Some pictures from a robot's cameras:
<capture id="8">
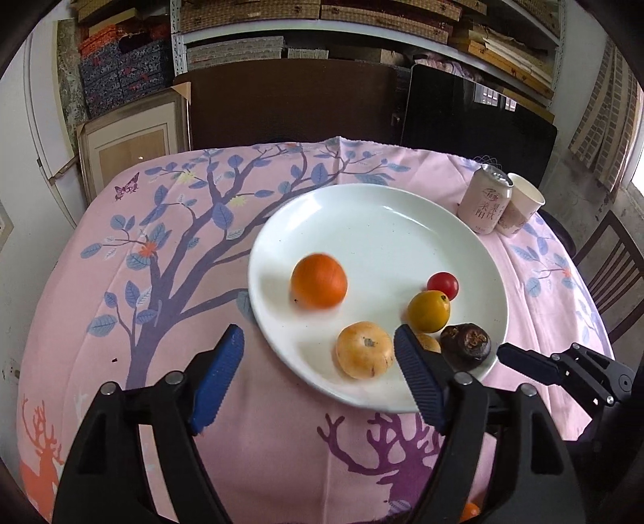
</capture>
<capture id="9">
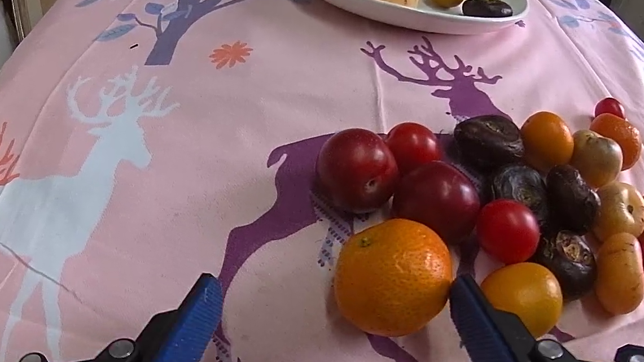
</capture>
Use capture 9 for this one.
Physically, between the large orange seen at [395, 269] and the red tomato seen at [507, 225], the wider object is the large orange.
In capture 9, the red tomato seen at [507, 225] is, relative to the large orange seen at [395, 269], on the right.
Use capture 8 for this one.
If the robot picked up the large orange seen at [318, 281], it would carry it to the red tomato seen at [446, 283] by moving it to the right in the frame.
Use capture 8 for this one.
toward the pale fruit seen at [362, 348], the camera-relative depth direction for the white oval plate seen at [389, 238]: closer
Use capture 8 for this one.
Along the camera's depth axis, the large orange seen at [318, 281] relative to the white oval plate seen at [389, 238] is closer.
